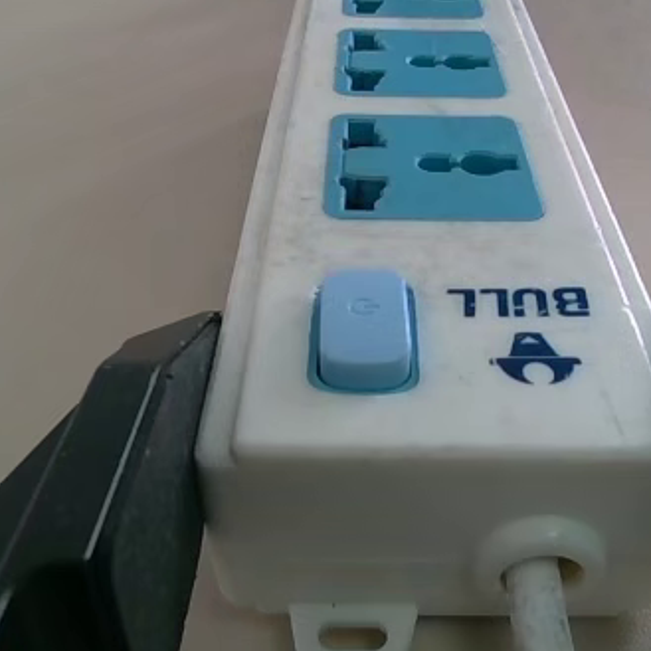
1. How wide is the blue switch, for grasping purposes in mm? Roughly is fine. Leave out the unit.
12
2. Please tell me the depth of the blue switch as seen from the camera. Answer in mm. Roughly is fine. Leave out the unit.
91
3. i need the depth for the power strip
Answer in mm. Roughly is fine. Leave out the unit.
87
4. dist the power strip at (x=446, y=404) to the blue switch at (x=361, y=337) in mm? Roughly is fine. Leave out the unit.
12
